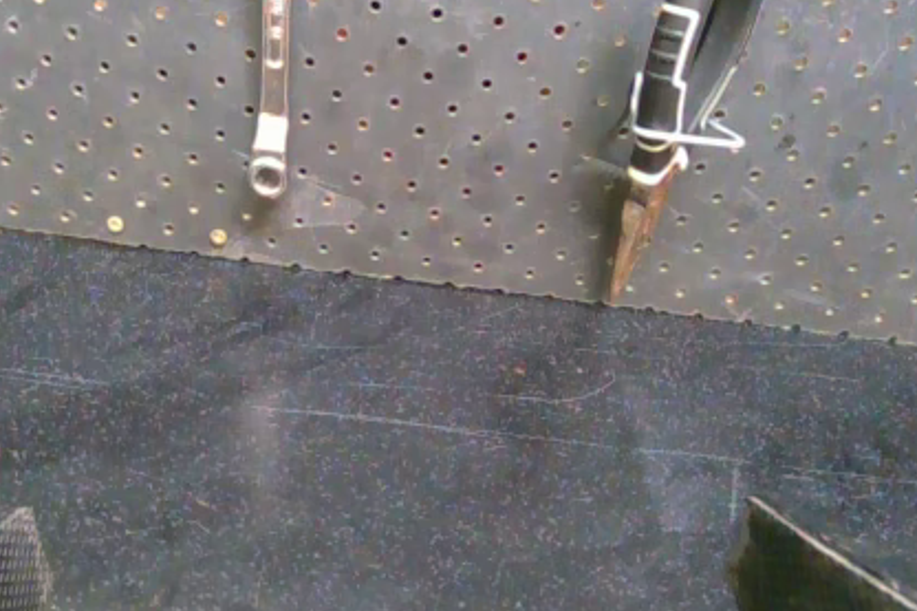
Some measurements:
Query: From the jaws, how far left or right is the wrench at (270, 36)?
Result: 5.7 cm left, roughly.
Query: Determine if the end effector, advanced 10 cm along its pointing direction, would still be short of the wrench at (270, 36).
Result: Yep
